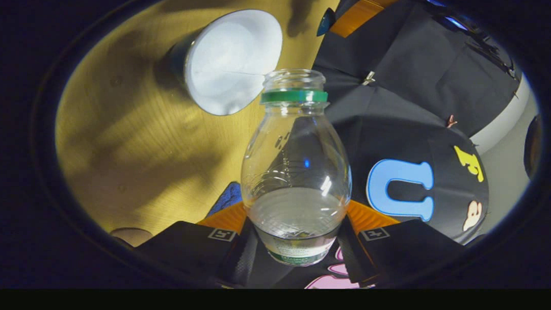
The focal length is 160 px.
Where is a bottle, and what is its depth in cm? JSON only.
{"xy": [294, 164], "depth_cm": 7.9}
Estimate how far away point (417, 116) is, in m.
0.476
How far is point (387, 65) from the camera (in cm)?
54.4
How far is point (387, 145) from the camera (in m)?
0.500
